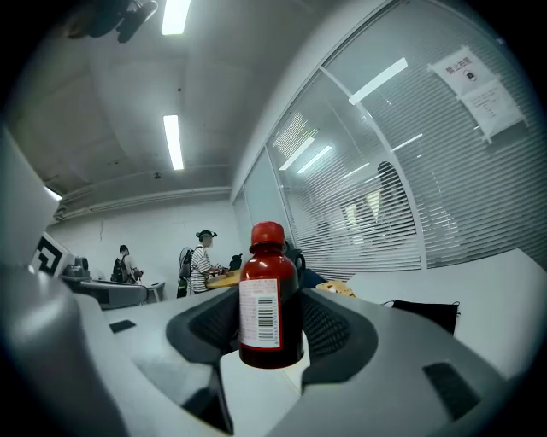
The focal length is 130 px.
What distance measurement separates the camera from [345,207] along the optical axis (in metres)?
0.82

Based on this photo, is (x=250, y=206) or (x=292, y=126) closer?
(x=292, y=126)

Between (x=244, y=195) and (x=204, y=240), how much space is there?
1.14m

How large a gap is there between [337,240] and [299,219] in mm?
427

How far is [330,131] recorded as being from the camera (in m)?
0.79

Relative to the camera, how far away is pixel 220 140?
239.6 cm

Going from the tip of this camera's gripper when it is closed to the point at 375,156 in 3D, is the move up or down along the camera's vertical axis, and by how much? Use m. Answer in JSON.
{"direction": "up", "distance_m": 0.429}

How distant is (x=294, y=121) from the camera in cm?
106.1

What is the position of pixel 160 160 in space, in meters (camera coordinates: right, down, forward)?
(-2.437, -1.312, 2.096)

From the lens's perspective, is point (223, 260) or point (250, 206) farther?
point (223, 260)

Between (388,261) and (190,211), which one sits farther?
(190,211)

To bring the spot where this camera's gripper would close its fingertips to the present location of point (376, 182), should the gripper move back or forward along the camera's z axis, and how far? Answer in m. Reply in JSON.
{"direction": "forward", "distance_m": 0.507}

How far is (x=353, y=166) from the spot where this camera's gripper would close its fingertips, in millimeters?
898

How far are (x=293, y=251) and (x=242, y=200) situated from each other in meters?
1.96

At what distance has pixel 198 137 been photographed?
2.13m

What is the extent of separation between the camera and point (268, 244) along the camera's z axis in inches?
3.90

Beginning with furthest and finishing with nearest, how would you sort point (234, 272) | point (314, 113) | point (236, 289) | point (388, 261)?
point (234, 272), point (314, 113), point (388, 261), point (236, 289)

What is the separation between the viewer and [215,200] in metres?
3.10

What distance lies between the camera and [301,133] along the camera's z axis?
3.365 feet

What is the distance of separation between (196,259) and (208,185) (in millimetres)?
2082

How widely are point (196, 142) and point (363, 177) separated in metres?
2.97

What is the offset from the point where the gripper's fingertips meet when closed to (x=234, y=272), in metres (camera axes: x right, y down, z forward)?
(-0.639, 0.797, 1.910)

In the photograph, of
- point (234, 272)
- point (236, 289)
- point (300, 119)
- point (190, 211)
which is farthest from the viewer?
point (190, 211)

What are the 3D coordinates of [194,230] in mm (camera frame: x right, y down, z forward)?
(-1836, 195, 2727)

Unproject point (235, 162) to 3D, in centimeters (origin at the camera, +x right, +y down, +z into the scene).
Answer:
(-81.4, -126.7, 256.3)

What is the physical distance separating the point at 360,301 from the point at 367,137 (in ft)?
3.02

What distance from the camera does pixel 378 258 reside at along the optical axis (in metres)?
0.65
